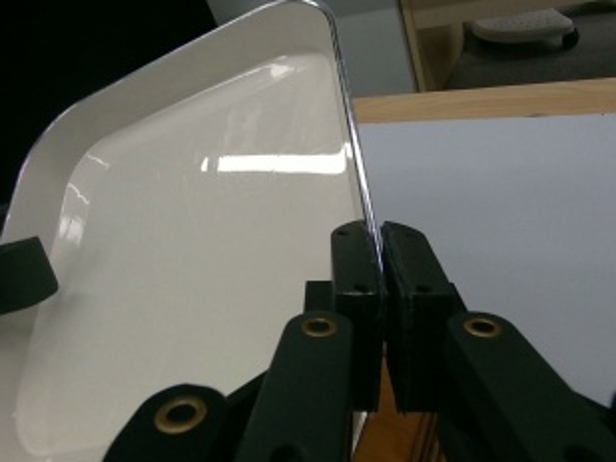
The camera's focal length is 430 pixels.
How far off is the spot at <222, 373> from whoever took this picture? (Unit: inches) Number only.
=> 6.3
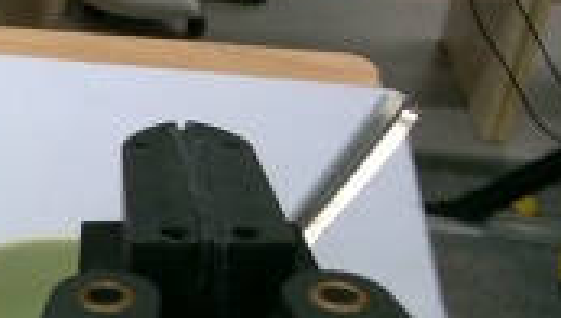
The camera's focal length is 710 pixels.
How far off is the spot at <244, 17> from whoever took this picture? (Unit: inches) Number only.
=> 83.2
